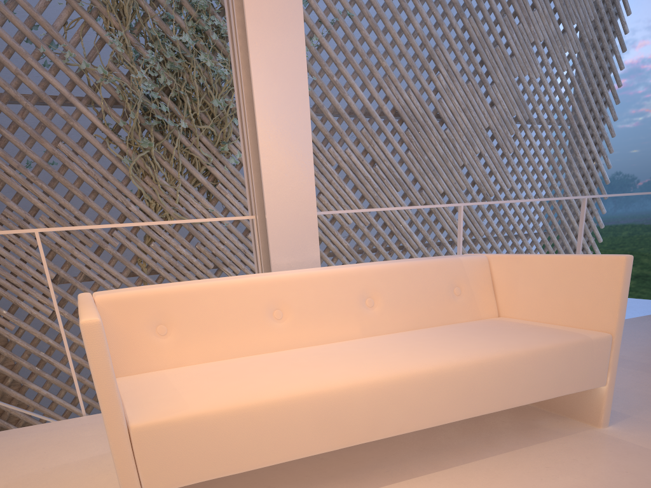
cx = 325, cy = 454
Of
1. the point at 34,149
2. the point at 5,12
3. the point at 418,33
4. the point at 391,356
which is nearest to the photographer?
the point at 391,356

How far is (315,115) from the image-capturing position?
2.94m

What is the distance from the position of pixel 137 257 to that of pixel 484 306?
83.3 inches

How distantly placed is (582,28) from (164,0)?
3.00 m

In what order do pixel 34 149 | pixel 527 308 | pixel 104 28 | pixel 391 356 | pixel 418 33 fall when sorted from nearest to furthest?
1. pixel 391 356
2. pixel 527 308
3. pixel 104 28
4. pixel 418 33
5. pixel 34 149

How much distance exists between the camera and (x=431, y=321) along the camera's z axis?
1.25 meters

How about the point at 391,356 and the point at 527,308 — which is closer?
the point at 391,356

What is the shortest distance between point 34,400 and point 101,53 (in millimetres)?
2523

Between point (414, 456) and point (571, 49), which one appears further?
point (571, 49)

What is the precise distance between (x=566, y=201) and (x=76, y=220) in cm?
386

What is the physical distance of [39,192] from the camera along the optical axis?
2409mm

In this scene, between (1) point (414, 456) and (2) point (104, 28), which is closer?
(1) point (414, 456)

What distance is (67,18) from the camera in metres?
2.32

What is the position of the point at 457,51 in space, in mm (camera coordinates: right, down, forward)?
(824, -2514, 3266)

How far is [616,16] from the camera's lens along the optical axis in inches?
154

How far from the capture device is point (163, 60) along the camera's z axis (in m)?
2.52

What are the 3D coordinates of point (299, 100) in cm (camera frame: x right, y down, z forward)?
(-7, -91, 135)

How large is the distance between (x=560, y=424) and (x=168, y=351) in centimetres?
85

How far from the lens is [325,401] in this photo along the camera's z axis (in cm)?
83

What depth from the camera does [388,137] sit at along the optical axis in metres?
3.21

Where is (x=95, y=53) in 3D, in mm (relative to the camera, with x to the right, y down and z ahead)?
(-1060, -1846, 2406)

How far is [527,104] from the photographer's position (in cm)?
373

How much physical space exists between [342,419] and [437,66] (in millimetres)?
3417
